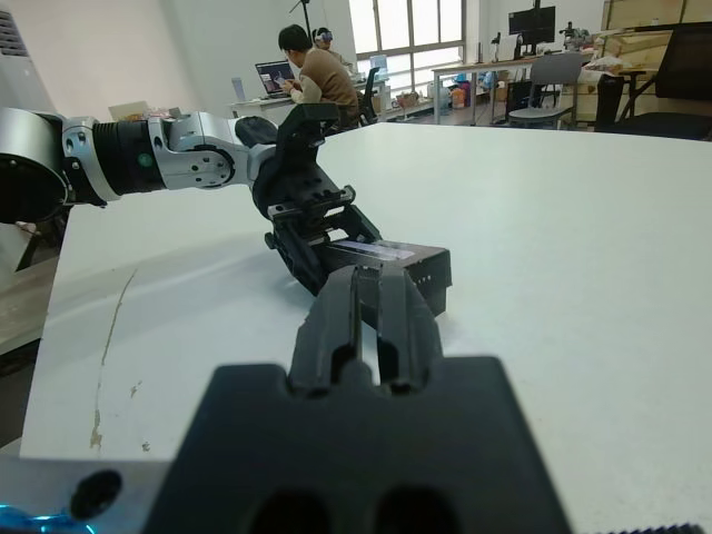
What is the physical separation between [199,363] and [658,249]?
1.150 ft

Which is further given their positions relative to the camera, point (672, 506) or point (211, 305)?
point (211, 305)

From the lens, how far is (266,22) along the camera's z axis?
3.150 metres

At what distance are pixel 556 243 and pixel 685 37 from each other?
2627 millimetres

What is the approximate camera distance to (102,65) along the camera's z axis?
8.698ft

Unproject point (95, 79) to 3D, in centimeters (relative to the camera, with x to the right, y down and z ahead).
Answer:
(-224.9, -170.3, 265.5)

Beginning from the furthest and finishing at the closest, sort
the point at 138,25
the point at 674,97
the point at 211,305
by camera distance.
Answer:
the point at 138,25 → the point at 674,97 → the point at 211,305

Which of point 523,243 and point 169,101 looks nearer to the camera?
point 523,243

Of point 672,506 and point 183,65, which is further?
point 183,65

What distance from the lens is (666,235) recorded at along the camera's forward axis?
0.273 metres

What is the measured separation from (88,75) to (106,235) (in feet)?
10.843

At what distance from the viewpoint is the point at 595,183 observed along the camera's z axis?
396mm

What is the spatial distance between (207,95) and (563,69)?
3.024m

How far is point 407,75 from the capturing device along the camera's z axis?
442.4 cm

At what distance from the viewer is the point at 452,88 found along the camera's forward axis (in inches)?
155.65

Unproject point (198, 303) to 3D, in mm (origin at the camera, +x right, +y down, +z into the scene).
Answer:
(-145, 15, 284)

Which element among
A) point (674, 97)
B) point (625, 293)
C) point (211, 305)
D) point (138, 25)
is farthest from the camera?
point (138, 25)

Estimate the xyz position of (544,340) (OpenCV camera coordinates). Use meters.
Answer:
(0.104, 0.032, 0.193)

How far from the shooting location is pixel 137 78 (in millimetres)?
2803

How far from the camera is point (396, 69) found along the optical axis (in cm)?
433.8

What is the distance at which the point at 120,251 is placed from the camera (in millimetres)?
413

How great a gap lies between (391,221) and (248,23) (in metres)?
3.790

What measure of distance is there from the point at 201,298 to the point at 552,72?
2944 mm
